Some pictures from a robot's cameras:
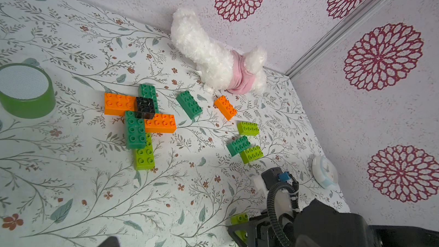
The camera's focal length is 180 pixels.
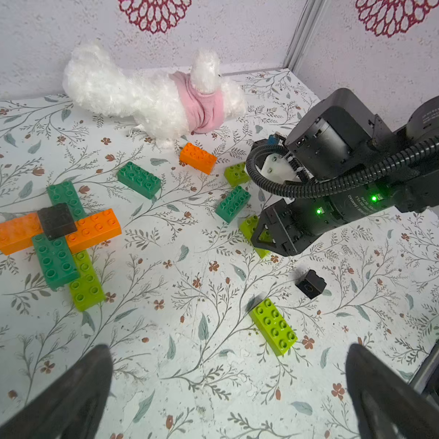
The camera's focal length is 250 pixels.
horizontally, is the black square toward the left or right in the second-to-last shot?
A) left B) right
A) left
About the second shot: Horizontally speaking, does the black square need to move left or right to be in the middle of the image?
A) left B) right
A) left
